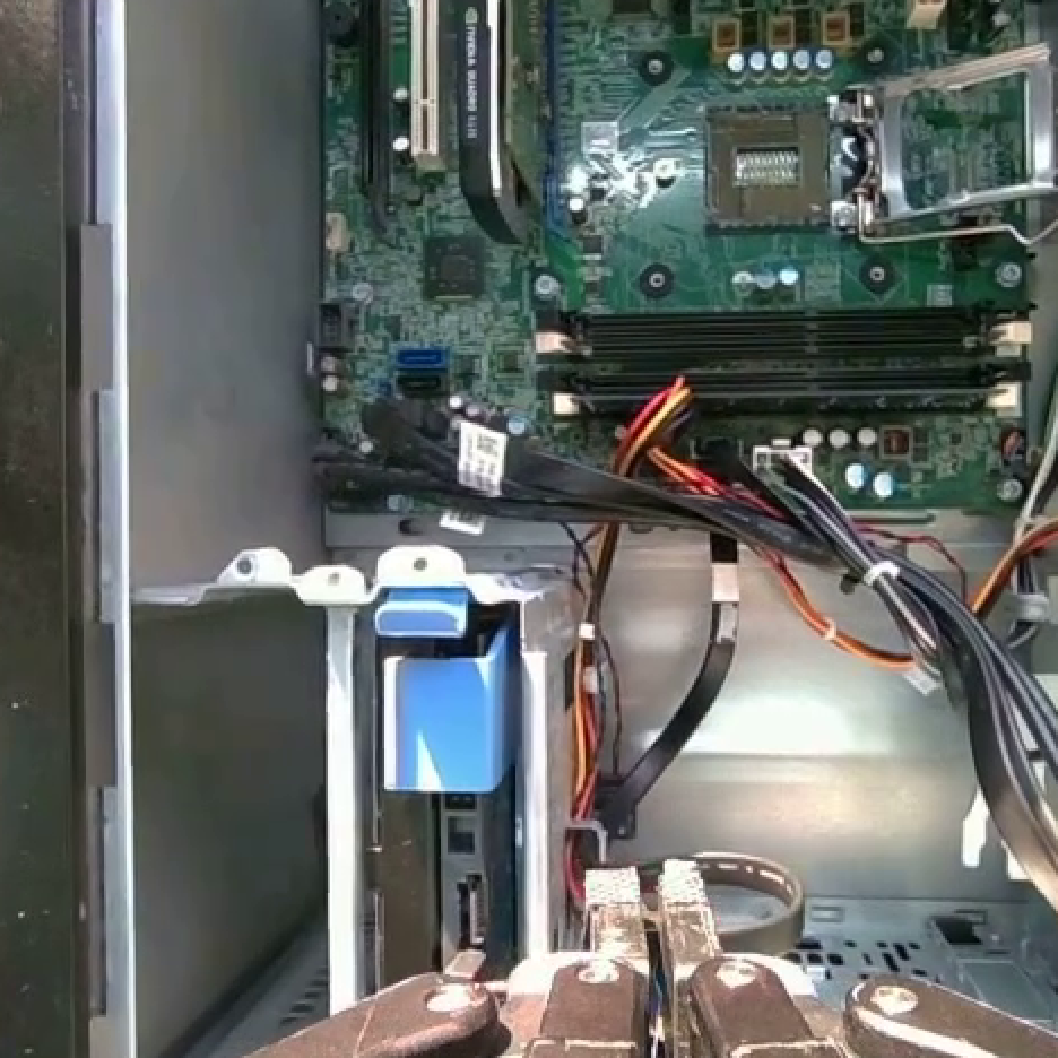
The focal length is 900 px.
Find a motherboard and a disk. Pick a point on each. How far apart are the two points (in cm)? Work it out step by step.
Motherboard: pixel (776, 213), depth ≈ 30.5 cm
Disk: pixel (451, 713), depth ≈ 17.7 cm
Difference in the image plane ≈ 17.1 cm
Depth difference = 30.5 - 17.7 = 12.8 cm
Straight-line distance = sqrt(difference in the image plane^2 + depth difference^2) = sqrt(17.1^2 + 12.8^2) = 21.4 cm
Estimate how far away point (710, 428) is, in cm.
30.5
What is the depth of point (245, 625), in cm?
27.0
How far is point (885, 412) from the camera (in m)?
0.304
